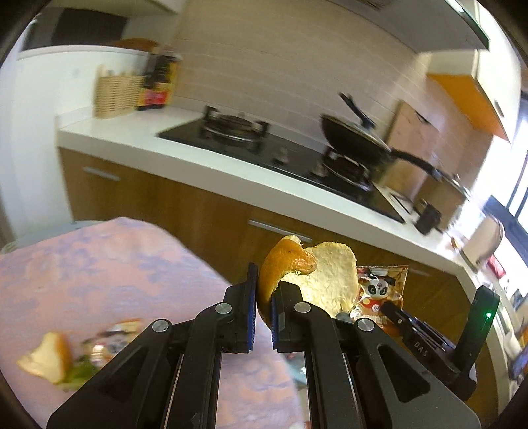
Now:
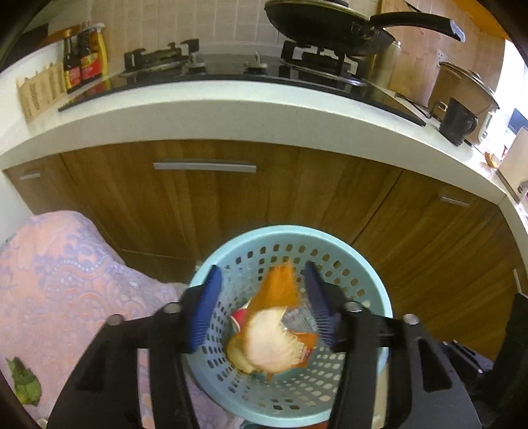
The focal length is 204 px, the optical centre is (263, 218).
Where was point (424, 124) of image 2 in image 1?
[404, 222]
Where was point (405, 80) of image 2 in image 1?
[399, 178]
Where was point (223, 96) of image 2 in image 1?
[309, 197]
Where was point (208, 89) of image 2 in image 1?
[297, 188]
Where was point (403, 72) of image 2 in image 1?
[400, 172]
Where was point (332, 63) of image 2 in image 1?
[355, 171]
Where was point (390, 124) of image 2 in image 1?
[382, 225]
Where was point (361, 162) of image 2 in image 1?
[362, 244]
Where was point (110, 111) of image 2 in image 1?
[238, 175]
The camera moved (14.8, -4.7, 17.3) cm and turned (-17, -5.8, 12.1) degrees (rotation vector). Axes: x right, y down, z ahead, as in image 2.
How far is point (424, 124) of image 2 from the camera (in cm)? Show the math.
Same point in image 1: (404, 222)
Lens distortion: too large to triangulate
Depth by eye ≈ 25.3 cm
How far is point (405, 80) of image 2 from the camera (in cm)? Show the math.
Same point in image 1: (399, 178)
Lens distortion: too large to triangulate
Depth by eye ≈ 50.4 cm
